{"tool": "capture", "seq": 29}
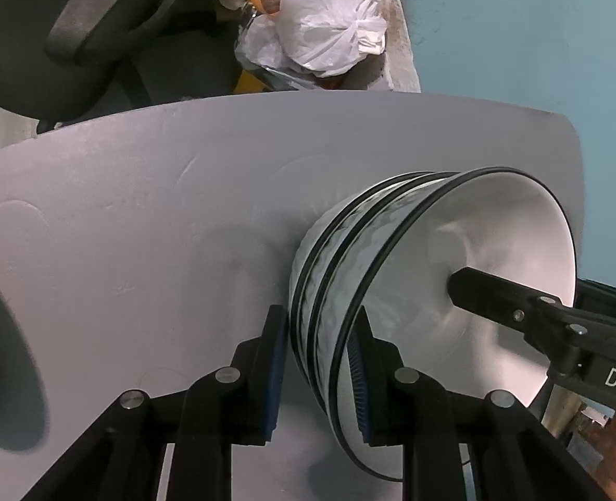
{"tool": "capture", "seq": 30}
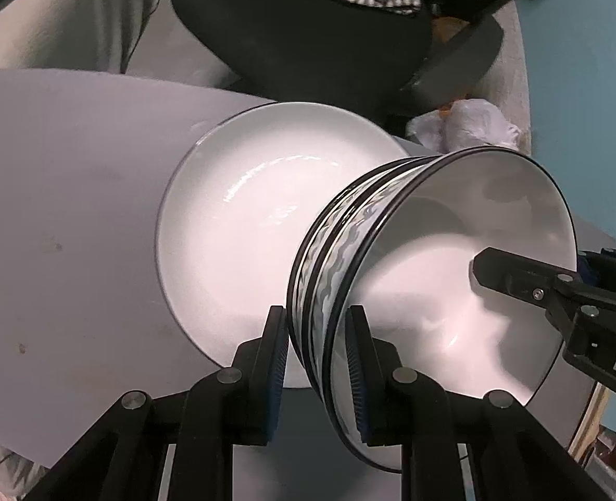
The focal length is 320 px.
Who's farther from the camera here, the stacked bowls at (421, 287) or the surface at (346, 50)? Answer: The surface at (346, 50).
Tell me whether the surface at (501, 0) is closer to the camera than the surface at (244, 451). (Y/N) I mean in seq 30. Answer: N.
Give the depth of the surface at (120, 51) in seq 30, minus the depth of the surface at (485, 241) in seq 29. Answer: 22.0 inches.
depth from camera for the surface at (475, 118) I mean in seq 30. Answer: Roughly 25.0 inches.
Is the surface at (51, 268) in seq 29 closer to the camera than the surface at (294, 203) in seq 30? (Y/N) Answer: Y.
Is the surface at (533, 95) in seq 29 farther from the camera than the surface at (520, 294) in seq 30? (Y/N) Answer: Y.
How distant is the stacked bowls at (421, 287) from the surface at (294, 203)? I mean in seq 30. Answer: Roughly 3.8 inches.
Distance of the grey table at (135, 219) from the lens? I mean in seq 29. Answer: Roughly 5.5 inches.
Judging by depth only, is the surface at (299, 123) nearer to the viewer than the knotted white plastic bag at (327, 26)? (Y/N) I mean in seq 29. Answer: Y.
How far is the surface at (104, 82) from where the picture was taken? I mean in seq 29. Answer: Roughly 11.9 inches.
